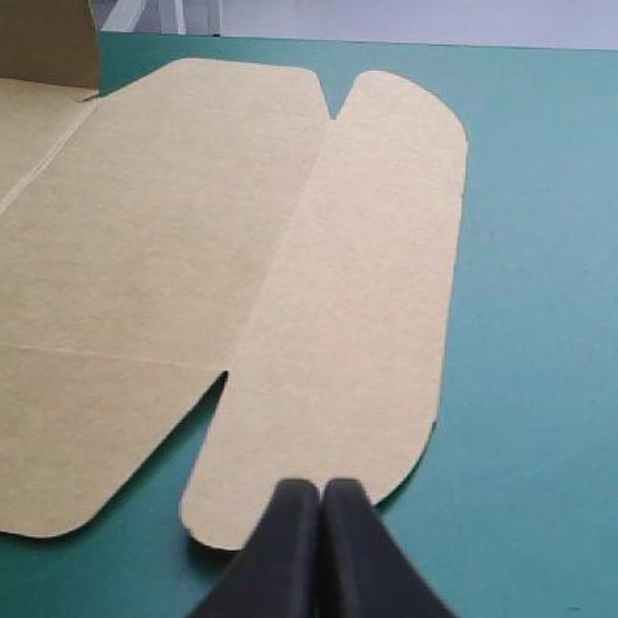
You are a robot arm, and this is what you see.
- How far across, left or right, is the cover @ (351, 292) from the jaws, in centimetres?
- 2.1 cm right
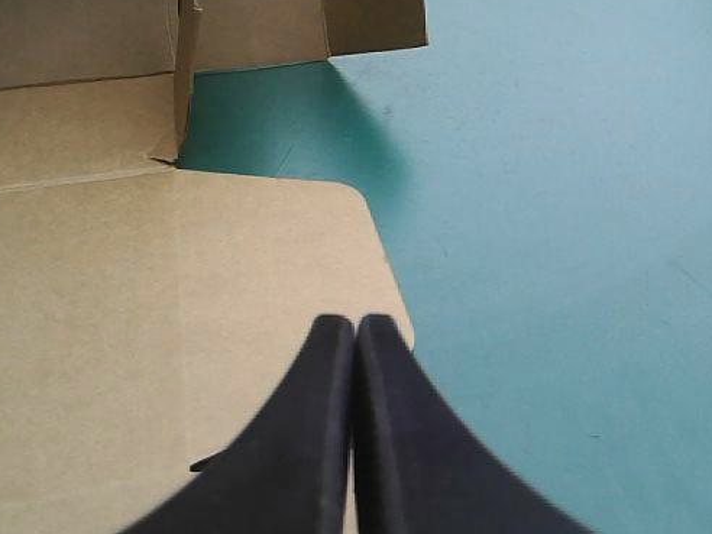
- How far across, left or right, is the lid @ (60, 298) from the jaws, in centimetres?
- 13.1 cm left
